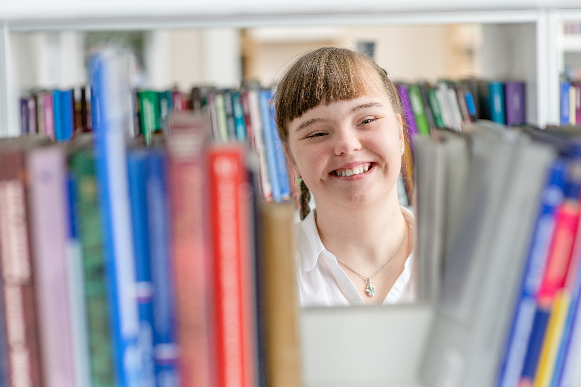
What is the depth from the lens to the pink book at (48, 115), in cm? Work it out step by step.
Edge pixels: (47, 93), (49, 136)
Physical size across the view: about 5.8 cm
Apparent size = sqrt((49 - 47)^2 + (136 - 93)^2) = 43 px
Focal length: about 1370 px
Depth = focal length * physical size / apparent size = 1370 * 5.8 / 43 = 184.8 cm
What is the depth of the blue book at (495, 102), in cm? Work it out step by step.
Edge pixels: (495, 81), (497, 122)
Physical size across the view: about 5.5 cm
Apparent size = sqrt((497 - 495)^2 + (122 - 81)^2) = 41 px
Depth = focal length * physical size / apparent size = 1370 * 5.5 / 41 = 183.8 cm
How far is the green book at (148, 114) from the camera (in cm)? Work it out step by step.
Edge pixels: (144, 90), (149, 145)
Physical size across the view: about 7.5 cm
Apparent size = sqrt((149 - 144)^2 + (145 - 90)^2) = 55 px
Depth = focal length * physical size / apparent size = 1370 * 7.5 / 55 = 186.8 cm
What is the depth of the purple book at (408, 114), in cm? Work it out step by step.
Edge pixels: (397, 85), (412, 143)
Physical size across the view: about 8.4 cm
Apparent size = sqrt((412 - 397)^2 + (143 - 85)^2) = 60 px
Depth = focal length * physical size / apparent size = 1370 * 8.4 / 60 = 191.8 cm
